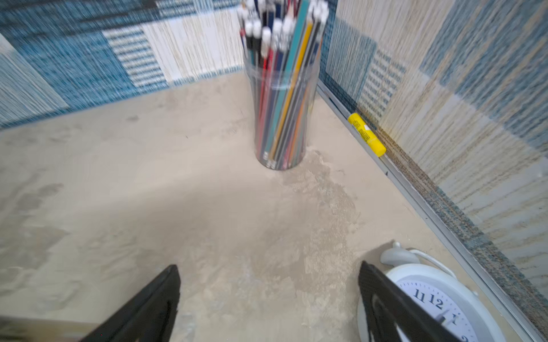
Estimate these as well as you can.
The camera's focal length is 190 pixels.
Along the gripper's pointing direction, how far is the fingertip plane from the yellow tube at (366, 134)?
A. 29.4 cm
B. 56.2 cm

A

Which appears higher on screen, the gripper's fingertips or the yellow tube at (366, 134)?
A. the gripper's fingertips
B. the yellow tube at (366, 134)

B

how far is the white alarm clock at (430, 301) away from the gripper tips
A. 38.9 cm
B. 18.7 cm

B

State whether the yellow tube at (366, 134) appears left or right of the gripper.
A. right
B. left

A

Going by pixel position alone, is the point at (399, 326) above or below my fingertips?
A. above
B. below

B

